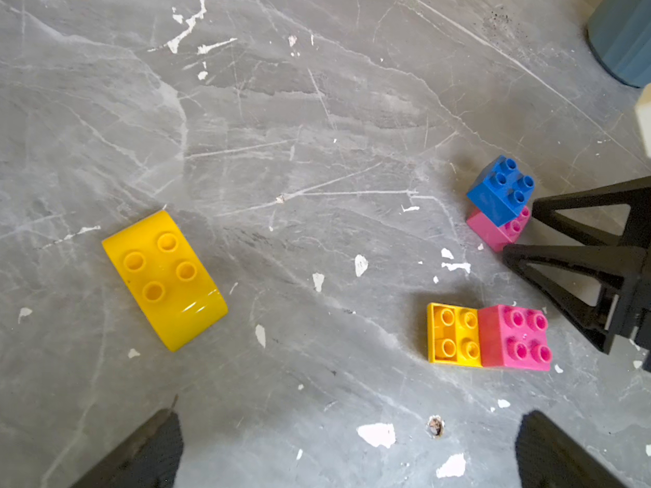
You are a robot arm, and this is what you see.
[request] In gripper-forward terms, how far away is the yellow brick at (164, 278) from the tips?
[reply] 3.0 inches
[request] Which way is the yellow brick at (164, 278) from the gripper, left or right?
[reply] left
